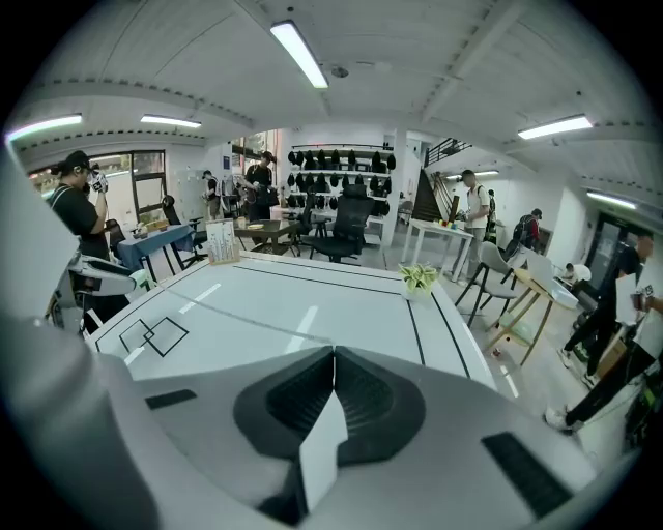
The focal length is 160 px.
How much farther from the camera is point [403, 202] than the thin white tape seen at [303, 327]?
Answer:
around 13.6 ft
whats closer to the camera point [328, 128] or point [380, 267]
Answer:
point [380, 267]
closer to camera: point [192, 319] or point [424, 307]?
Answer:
point [192, 319]
